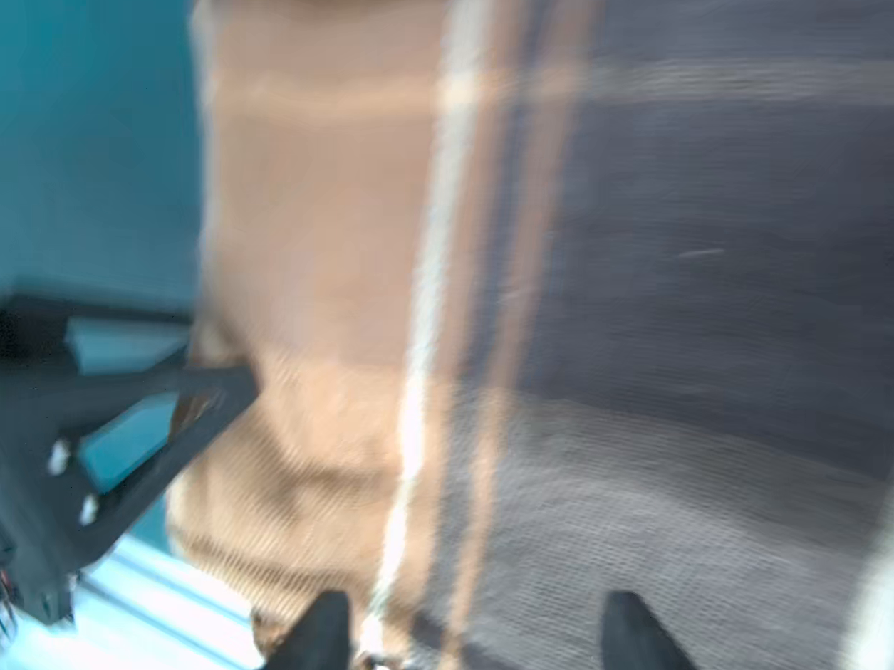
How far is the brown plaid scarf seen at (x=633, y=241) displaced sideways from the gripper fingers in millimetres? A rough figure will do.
Right 58 mm
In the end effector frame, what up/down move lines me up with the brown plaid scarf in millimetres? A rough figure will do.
Up 49 mm
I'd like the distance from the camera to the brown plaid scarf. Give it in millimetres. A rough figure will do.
156 mm
